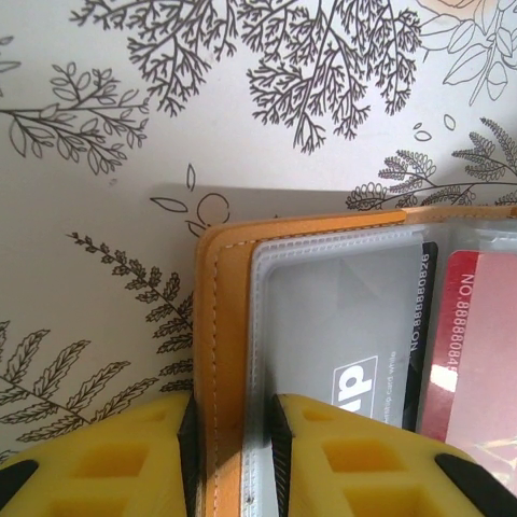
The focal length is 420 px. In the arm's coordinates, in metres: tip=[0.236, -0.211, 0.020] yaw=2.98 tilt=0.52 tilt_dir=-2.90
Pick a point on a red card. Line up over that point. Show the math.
Red card: at (493, 345)
Spot straight below the gripper: (235, 412)
Error right in the image ~ 0.066 m
Error up in the image ~ 0.008 m
Image right, in the arm's axes = (cos(yaw), sin(yaw)) = (cos(2.98), sin(2.98)) = (-0.987, 0.161)
Image up, in the arm's axes = (-sin(yaw), cos(yaw)) = (-0.161, -0.987)
Move = error right * image right + error up * image up = 0.066 * (-0.987, 0.161) + 0.008 * (-0.161, -0.987) = (-0.066, 0.003) m
Goal = tip + move = (0.236, -0.211) + (-0.066, 0.003) = (0.170, -0.208) m
Distance to move = sqrt((-0.066)**2 + 0.003**2) = 0.066 m
Lined up to begin with (within 0.02 m)? 0.066 >= 0.02, so no
